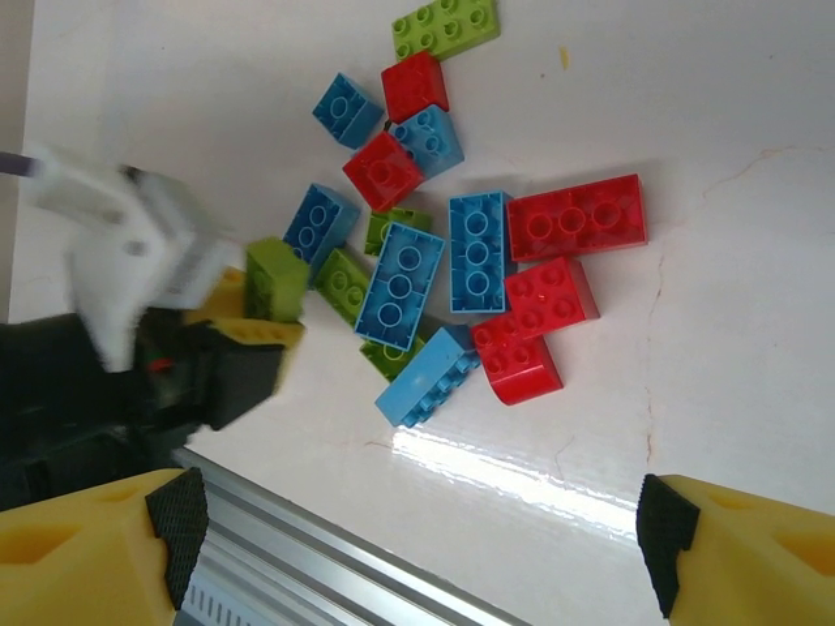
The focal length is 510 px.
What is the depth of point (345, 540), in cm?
35.0
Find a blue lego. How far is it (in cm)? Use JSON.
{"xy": [410, 257], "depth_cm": 28.1}
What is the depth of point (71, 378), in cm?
20.8
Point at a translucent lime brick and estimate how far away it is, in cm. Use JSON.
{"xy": [448, 26], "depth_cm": 29.5}
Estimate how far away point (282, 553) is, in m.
0.379
